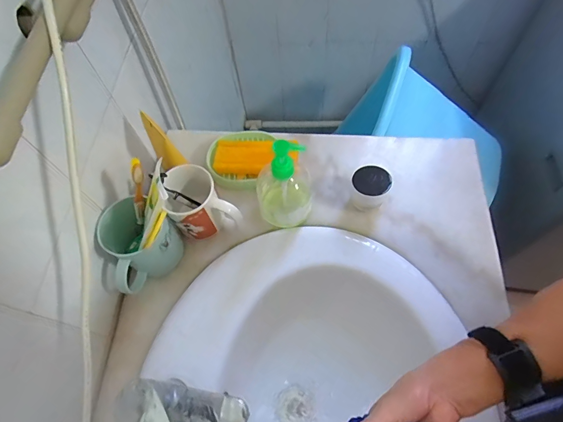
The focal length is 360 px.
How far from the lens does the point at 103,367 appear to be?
485 mm

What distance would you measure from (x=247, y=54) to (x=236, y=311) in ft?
3.18

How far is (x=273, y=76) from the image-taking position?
1.31 metres

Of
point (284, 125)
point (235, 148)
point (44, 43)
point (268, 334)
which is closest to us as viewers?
point (44, 43)

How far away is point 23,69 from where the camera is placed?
0.30 m

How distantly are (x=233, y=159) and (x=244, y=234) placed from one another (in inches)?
4.92

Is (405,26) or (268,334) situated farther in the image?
(405,26)

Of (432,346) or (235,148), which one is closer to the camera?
(432,346)

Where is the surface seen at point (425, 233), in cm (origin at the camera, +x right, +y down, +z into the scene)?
(22.4, 3.5, 56.1)

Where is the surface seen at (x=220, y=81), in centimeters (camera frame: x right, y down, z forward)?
(-19.1, -40.6, 113.3)

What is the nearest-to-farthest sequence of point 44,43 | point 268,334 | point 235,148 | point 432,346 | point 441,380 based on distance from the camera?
1. point 44,43
2. point 441,380
3. point 432,346
4. point 268,334
5. point 235,148

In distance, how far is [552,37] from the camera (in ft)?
3.42

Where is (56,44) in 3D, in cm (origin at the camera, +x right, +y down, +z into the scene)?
(-19.5, -14.4, 31.2)

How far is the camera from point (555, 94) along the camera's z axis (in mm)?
1152

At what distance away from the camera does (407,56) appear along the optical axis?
3.004 feet

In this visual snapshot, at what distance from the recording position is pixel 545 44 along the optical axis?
1.07 meters

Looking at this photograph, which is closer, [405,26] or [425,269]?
[425,269]

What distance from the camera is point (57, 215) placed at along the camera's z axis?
0.41 meters

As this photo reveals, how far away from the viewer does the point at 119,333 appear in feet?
1.71

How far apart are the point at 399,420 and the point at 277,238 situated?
285mm

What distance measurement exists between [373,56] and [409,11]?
0.661 ft

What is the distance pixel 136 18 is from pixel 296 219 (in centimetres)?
37.9

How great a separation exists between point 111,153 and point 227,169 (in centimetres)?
17.6
